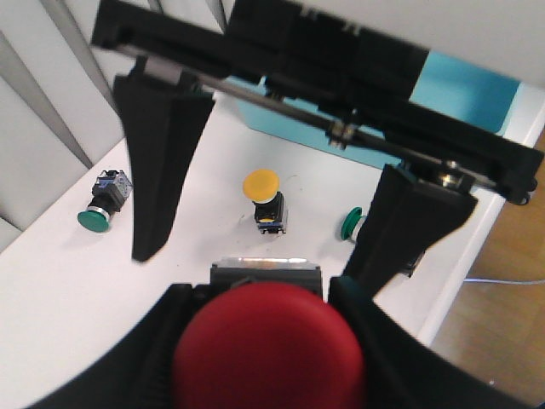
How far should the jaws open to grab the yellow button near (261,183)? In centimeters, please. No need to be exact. 4
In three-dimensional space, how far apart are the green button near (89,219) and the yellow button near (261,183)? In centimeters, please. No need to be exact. 22
